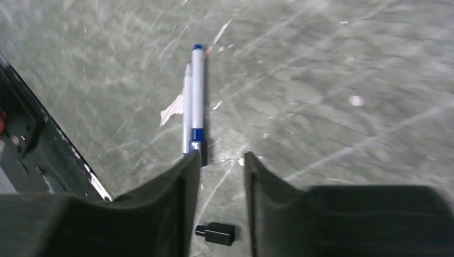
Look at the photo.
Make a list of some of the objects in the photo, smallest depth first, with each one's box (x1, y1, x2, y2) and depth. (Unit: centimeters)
1. black plastic part: [195, 222, 235, 246]; 19.2 cm
2. blue and white marker: [190, 44, 206, 156]; 19.6 cm
3. white pen: [182, 62, 192, 155]; 20.2 cm

